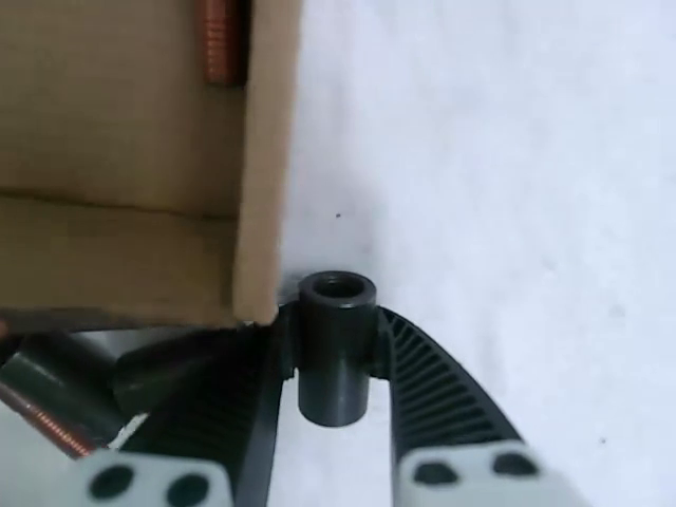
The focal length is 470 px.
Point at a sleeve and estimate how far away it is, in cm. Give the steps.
Pixel: (335, 370)
Edges: (337, 271), (337, 427)
Span in pixels = 427 - 271 = 156 px
Real span ≈ 4.2 cm
Distance from the camera = focal length × real span / span in pixels = 470 × 4.2 / 156 = 12.7 cm
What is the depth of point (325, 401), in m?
0.126
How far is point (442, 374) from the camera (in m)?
0.104
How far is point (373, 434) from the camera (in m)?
0.165
